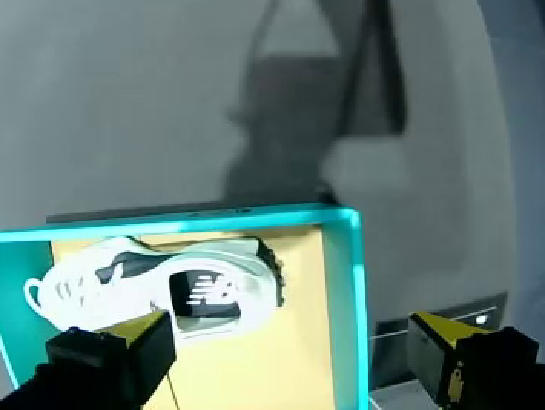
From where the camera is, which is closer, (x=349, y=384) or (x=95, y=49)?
(x=349, y=384)

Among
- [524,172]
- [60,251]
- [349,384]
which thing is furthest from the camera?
[524,172]

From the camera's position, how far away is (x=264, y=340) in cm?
36.8

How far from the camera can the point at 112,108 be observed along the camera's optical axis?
14.32 inches

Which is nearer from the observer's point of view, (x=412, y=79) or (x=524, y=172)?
(x=412, y=79)

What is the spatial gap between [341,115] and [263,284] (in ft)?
0.70

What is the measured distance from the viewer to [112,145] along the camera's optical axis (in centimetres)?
36.5

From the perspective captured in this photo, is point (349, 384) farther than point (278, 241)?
No

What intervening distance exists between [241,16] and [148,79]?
0.14 meters

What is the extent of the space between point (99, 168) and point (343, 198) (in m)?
0.30

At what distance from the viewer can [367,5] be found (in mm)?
361

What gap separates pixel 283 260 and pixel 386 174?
0.517ft

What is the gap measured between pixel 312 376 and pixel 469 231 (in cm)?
27.9

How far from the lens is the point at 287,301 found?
0.37 meters

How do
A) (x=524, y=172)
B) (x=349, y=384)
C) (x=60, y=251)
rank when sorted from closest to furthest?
1. (x=349, y=384)
2. (x=60, y=251)
3. (x=524, y=172)

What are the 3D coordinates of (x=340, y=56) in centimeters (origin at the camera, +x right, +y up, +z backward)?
(8.0, 18.3, -36.3)

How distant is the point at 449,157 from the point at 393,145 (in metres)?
0.08

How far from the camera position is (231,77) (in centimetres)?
36.4

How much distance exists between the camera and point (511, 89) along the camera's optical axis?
116.2 centimetres

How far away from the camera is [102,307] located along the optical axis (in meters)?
0.28

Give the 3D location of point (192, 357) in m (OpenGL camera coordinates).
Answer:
(-0.103, -0.189, -0.368)

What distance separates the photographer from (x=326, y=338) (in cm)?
37.0

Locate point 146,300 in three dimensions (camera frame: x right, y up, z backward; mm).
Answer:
(-114, -84, -267)
